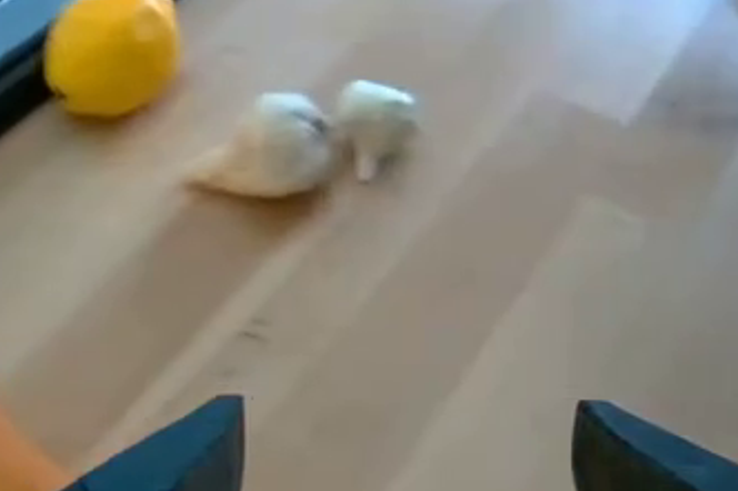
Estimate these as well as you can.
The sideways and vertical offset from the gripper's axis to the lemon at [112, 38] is eleven centimetres to the left and six centimetres up.
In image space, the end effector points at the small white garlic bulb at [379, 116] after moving up.
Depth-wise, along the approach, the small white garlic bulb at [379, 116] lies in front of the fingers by twenty-two centimetres.
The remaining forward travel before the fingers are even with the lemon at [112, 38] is twenty-four centimetres.
